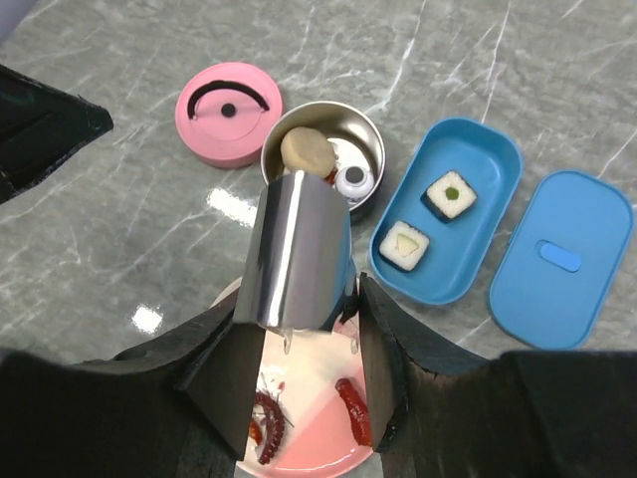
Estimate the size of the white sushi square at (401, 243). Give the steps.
Actual size ≈ 4.0 cm
Edge pixels: (386, 234), (421, 257)
Size in pixels = sqrt((421 - 386)^2 + (257 - 234)^2) = 42 px
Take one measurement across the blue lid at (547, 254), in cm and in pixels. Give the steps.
Actual size ≈ 10.5 cm
Edge pixels: (511, 238), (611, 282)
Size in pixels = sqrt((611 - 511)^2 + (282 - 238)^2) = 109 px
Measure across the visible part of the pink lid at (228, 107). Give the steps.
Actual size ≈ 12.4 cm
Edge pixels: (202, 159), (251, 64)
Size in pixels = sqrt((251 - 202)^2 + (159 - 64)^2) = 107 px
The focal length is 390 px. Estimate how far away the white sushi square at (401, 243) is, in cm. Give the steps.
Distance from the camera = focal length * actual size / size in pixels = 390 * 4.0 / 42 = 37.1 cm
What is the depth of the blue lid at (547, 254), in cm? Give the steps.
Distance from the camera = focal length * actual size / size in pixels = 390 * 10.5 / 109 = 37.6 cm
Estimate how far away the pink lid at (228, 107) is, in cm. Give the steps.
Distance from the camera = focal length * actual size / size in pixels = 390 * 12.4 / 107 = 45.2 cm
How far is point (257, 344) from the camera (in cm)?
12.8
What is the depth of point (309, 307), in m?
0.103
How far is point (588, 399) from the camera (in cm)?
3.2
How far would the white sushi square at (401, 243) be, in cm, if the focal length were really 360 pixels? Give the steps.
Distance from the camera = focal length * actual size / size in pixels = 360 * 4.0 / 42 = 34.3 cm
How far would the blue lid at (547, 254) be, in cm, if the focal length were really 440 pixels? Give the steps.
Distance from the camera = focal length * actual size / size in pixels = 440 * 10.5 / 109 = 42.4 cm
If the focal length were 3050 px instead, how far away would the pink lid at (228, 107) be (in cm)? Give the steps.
Distance from the camera = focal length * actual size / size in pixels = 3050 * 12.4 / 107 = 353.5 cm
